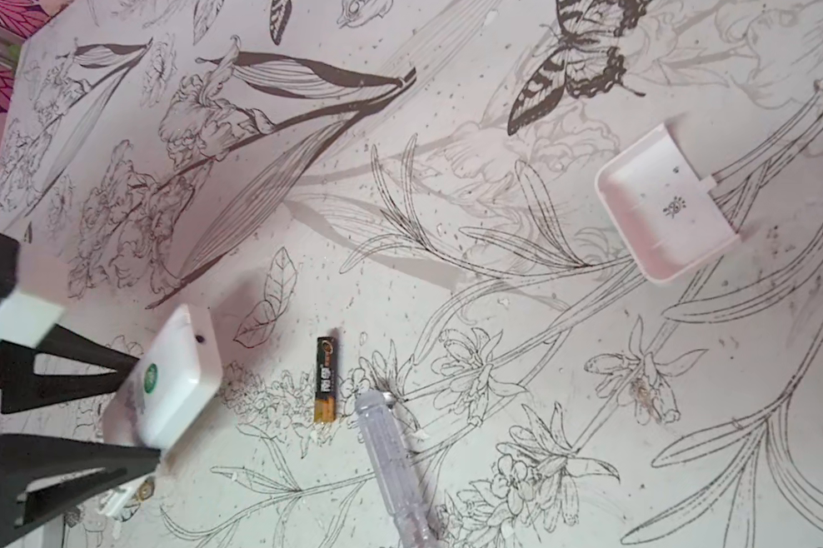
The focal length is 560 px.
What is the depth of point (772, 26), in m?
0.220
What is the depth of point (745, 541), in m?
0.191
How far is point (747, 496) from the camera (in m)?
0.194
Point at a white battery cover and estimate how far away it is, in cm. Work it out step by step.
Position in the image: (665, 213)
Edges: (628, 147), (699, 267)
Apparent size = √((699 − 628)² + (267 − 147)²) = 139 px
True size ≈ 5.6 cm
Distance = focal length × true size ÷ apparent size = 560 × 5.6 ÷ 139 = 22.6 cm
